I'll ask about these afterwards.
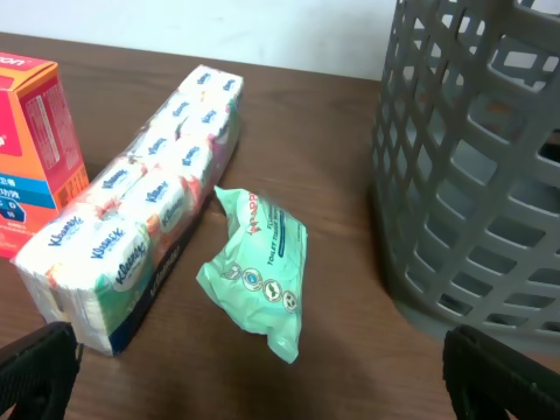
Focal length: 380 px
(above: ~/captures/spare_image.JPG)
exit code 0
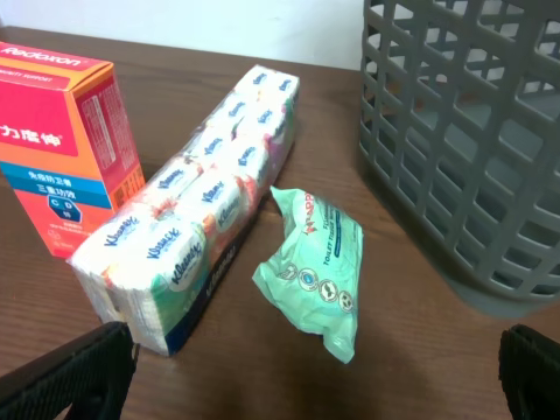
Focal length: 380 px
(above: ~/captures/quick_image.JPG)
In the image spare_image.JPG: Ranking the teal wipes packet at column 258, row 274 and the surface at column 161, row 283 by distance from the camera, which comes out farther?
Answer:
the surface at column 161, row 283
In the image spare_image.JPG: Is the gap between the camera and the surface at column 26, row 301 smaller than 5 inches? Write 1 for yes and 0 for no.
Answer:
0
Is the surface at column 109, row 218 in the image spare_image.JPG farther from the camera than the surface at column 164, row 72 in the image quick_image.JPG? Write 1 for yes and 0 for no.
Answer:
0
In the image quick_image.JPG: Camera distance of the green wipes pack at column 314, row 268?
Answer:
around 9.1 inches
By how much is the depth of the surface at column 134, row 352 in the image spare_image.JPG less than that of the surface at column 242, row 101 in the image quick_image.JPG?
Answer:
4.8 inches
